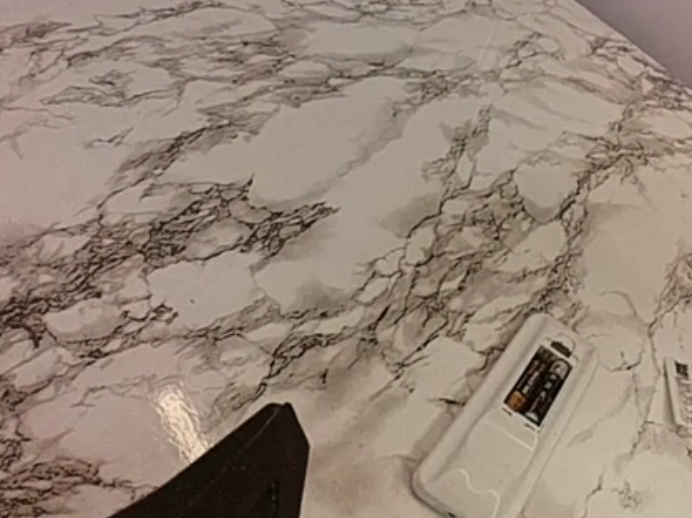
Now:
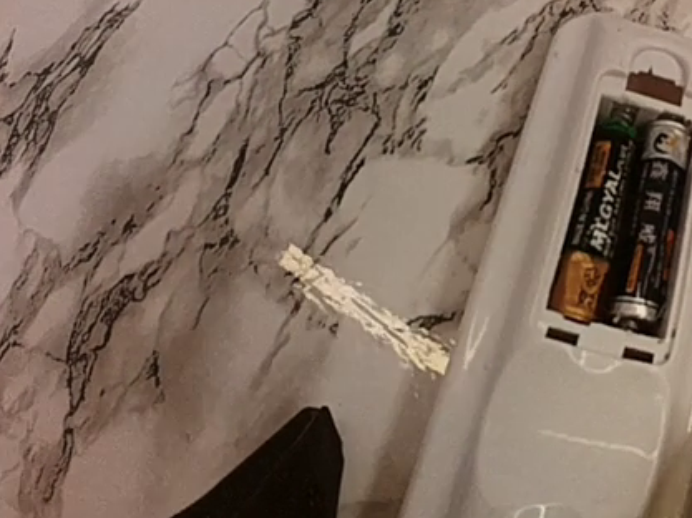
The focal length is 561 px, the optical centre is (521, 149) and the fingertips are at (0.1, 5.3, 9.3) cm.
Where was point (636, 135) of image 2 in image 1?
[548, 362]
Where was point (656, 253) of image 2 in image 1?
[543, 401]
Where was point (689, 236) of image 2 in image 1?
[555, 403]
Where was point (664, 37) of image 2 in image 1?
[571, 332]
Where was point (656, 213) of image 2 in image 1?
[547, 389]
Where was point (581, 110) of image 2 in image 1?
[530, 349]
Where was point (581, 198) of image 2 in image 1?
[522, 376]
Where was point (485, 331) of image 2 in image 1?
[472, 412]
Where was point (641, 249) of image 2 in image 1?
[539, 398]
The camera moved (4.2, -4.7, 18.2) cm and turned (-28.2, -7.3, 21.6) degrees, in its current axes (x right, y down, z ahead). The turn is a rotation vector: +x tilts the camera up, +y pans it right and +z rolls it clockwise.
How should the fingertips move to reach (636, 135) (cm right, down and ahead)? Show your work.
Match in image 1: (548, 362)
Lens distortion: too large to triangulate
Depth by eye ≈ 11.1 cm
Right of the camera = (x - centre x) · depth / focal length = (636 - 521) · 11.1 / 561 = 2.3 cm
Down from the camera = (y - centre y) · depth / focal length = (135 - 149) · 11.1 / 561 = -0.3 cm
Offset = (right, down, depth) - fingertips = (2.3, -0.3, 11.1) - (0.1, 5.3, 9.3) = (2.2, -5.6, 1.8) cm
Between the fingers? no
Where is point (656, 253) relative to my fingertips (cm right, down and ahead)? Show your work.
Match in image 1: (543, 401)
Lens distortion: too large to triangulate
Depth by eye ≈ 9.9 cm
Right of the camera = (x - centre x) · depth / focal length = (656 - 521) · 9.9 / 561 = 2.4 cm
Down from the camera = (y - centre y) · depth / focal length = (253 - 149) · 9.9 / 561 = 1.8 cm
Offset = (right, down, depth) - fingertips = (2.4, 1.8, 9.9) - (0.1, 5.3, 9.3) = (2.3, -3.5, 0.6) cm
Between the fingers? no
